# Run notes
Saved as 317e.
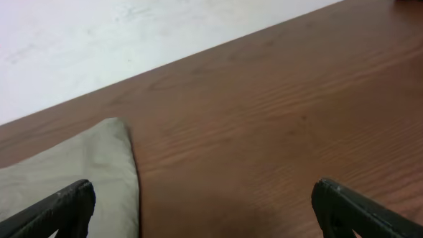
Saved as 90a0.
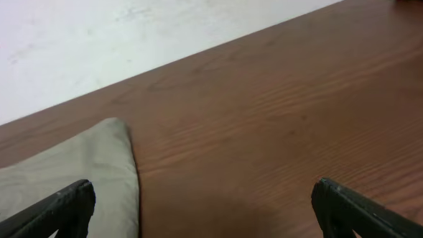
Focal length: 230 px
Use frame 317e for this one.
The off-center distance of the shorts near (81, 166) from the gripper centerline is 175 mm left.
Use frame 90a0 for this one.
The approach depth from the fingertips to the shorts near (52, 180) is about 169 mm.
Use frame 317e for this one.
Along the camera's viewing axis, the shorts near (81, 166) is 331 mm out.
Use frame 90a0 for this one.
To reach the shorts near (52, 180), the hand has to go left.
